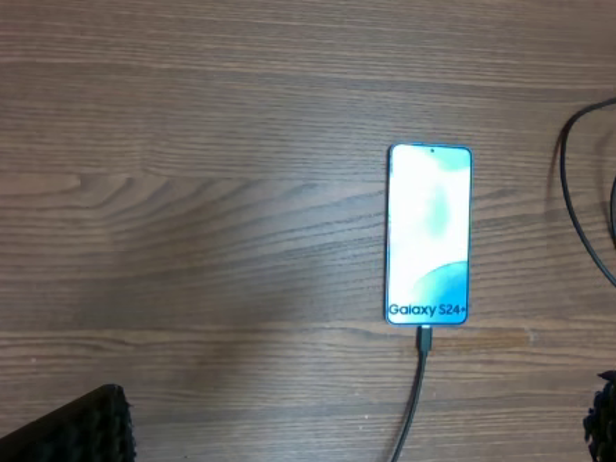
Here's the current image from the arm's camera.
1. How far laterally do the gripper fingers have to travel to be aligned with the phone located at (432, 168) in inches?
right 2.9
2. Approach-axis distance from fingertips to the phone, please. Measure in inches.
12.4
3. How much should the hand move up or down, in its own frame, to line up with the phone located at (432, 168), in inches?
down 1.5
